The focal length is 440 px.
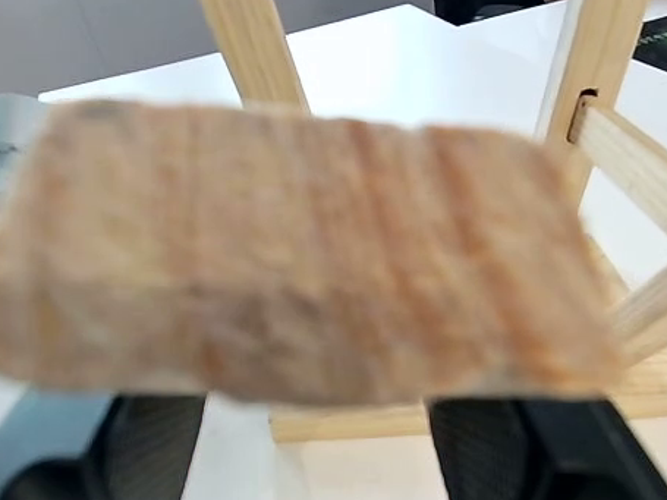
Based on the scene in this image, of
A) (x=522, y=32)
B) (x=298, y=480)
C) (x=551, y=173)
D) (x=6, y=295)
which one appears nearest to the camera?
(x=6, y=295)

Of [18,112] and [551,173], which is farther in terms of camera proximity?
[18,112]

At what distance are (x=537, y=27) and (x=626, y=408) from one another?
0.658 metres

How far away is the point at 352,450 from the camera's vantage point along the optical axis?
10.44 inches

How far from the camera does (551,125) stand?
8.77 inches

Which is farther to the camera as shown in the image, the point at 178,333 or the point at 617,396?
the point at 617,396

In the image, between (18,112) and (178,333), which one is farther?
(18,112)

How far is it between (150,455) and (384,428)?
0.222 meters

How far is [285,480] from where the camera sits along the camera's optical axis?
0.255 metres

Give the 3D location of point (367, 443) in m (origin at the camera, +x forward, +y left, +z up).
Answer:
(0.267, -0.020, -0.117)

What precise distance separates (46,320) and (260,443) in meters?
0.248

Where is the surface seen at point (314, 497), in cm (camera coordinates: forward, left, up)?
(24.7, 1.1, -13.9)

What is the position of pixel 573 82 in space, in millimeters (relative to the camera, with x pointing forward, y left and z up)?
(216, -110, 77)

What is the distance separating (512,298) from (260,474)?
244 mm

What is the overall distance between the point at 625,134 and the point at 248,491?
26.0 cm

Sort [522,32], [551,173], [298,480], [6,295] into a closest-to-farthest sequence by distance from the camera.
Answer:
[6,295] < [551,173] < [298,480] < [522,32]

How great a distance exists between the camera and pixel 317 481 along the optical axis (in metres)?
0.254

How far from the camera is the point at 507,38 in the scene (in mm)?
707

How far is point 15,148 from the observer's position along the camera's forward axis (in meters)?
0.302

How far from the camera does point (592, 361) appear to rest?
0.060 meters

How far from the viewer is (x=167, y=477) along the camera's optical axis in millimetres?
75

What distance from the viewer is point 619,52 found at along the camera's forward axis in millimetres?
209
